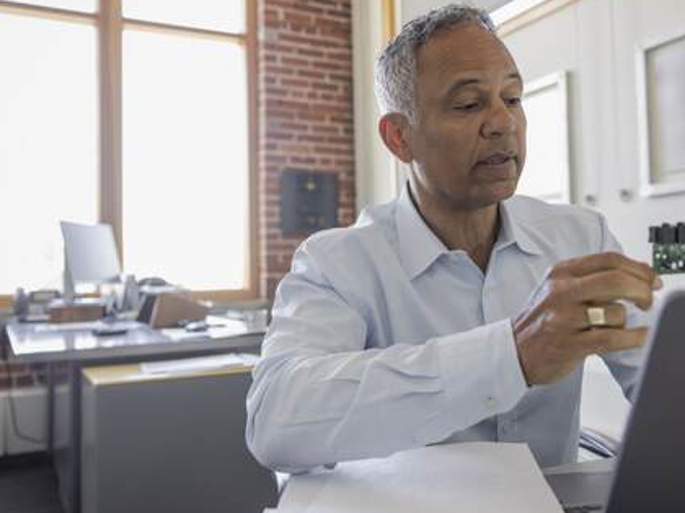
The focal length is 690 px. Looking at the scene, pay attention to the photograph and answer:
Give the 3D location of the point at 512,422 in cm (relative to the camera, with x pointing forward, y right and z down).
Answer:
(116, 29, 28)

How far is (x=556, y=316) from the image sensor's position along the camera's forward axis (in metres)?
0.71

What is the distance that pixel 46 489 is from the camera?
350cm

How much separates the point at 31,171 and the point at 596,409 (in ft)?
11.3

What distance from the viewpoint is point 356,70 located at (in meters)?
5.02

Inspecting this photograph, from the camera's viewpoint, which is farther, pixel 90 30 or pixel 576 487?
pixel 90 30

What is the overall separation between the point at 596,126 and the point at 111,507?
2.37m

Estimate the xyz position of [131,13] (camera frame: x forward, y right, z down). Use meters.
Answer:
(4.56, -1.37, -1.58)

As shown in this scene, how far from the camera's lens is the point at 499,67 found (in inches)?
47.7

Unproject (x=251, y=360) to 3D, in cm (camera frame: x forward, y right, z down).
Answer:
(242, -31, 36)

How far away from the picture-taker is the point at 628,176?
9.14 ft

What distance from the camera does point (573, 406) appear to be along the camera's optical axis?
47.7 inches

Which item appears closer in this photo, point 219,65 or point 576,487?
point 576,487

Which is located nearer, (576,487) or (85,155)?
(576,487)

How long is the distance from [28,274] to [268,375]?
12.2 ft

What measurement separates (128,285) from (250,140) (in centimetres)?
159

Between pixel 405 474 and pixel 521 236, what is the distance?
27.2 inches

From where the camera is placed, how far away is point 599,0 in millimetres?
2919

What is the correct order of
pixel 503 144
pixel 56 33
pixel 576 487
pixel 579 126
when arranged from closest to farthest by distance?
pixel 576 487, pixel 503 144, pixel 579 126, pixel 56 33

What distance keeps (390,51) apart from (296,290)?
0.50 metres

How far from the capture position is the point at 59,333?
3012 millimetres

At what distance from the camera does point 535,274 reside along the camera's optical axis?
4.21 feet

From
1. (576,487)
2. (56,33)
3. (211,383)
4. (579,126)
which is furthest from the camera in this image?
(56,33)
